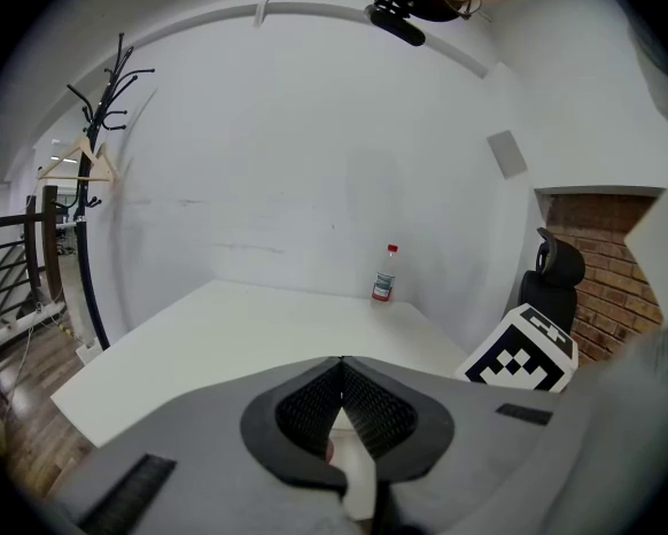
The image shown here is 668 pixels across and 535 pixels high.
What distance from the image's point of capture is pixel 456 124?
572 millimetres

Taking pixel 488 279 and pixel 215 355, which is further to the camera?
pixel 488 279

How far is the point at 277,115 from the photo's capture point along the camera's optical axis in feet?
1.73

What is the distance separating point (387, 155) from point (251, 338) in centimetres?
75.5

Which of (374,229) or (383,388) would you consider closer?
(383,388)

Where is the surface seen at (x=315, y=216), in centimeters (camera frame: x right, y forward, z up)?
(-7.1, 62.2, 18.9)

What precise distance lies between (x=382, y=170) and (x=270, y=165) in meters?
0.43

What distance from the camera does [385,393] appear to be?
0.06 m

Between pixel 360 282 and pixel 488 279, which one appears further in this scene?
pixel 488 279

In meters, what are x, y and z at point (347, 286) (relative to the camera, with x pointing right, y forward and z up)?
(0.053, 0.686, -0.076)

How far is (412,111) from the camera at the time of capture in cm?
55.4

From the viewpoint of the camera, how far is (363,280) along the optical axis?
68.7 centimetres

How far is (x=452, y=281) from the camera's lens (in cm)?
72.6

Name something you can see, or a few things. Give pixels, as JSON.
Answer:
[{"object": "dark chair", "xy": [556, 274]}]

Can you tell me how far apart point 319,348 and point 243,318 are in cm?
21.9

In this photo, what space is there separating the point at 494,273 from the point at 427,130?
2.671 feet

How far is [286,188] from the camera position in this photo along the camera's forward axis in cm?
59.3

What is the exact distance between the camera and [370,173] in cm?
60.3
